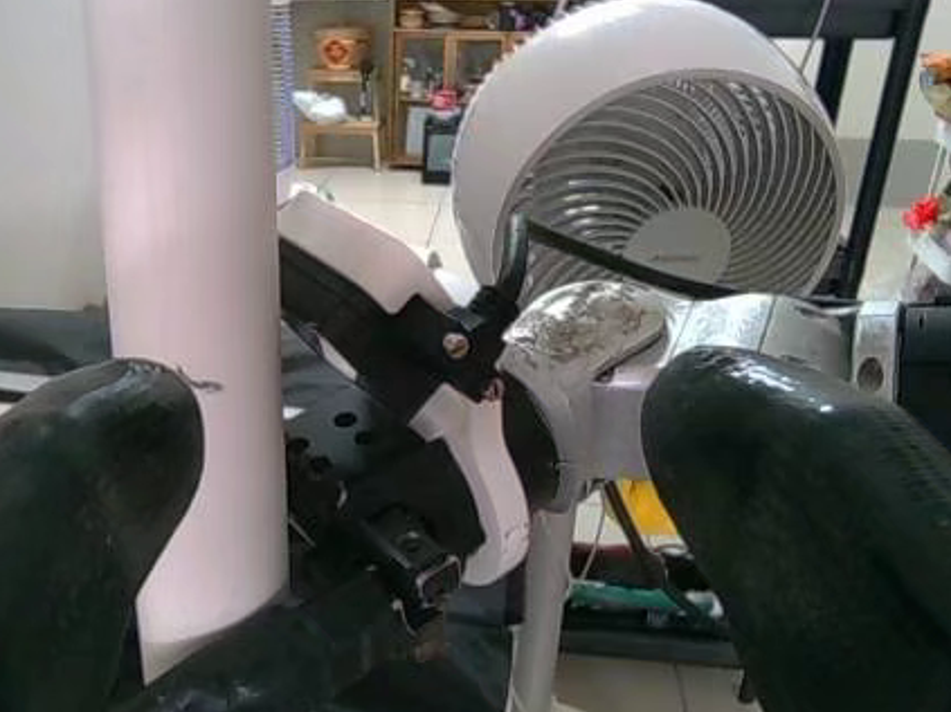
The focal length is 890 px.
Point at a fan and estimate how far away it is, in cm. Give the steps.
Position in the image: (653, 131)
Edge pixels: (463, 134), (836, 148)
Size in the image = √((836 - 463)² + (148 - 134)²) = 373 px
Real size ≈ 19.7 cm
Depth = focal length × real size / size in the image = 890 × 19.7 / 373 = 47.0 cm
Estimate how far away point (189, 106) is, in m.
0.18
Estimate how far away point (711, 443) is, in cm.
8.7
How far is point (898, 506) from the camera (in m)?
0.07
